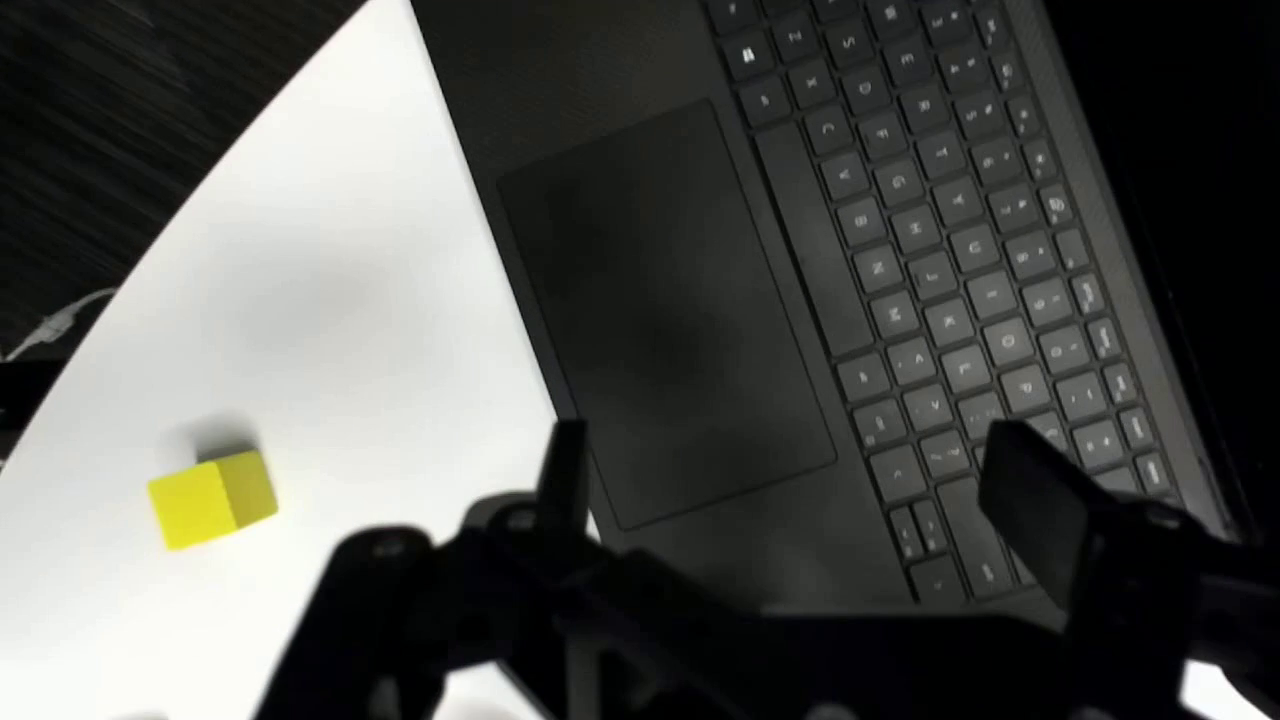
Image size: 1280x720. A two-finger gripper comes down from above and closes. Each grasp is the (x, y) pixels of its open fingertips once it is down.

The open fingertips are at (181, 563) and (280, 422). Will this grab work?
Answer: Yes

